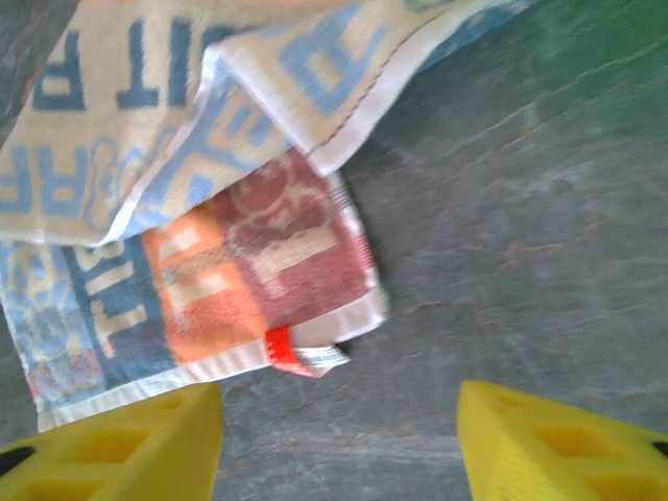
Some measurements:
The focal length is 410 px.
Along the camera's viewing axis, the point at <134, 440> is 7.2 cm out.
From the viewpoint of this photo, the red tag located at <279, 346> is 20.3 cm away.
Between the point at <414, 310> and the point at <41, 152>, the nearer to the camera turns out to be the point at <414, 310>.
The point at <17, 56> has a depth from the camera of 26.0 cm.
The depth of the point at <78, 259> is 25.2 cm.
